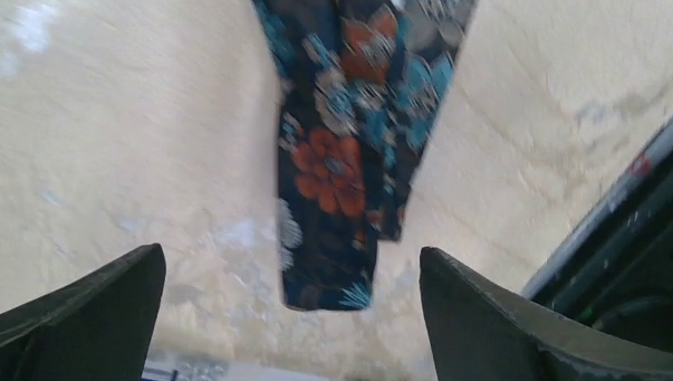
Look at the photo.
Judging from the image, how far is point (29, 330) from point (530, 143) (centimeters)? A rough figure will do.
20 centimeters or so.
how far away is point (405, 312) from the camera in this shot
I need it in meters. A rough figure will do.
Maybe 0.27 meters.
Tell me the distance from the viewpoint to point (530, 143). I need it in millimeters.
The depth is 216 millimeters.
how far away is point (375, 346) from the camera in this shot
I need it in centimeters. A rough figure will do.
The camera is 28 centimeters from point (375, 346).
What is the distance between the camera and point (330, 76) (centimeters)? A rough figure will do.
Its depth is about 17 centimeters.
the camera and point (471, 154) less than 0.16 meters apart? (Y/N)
N
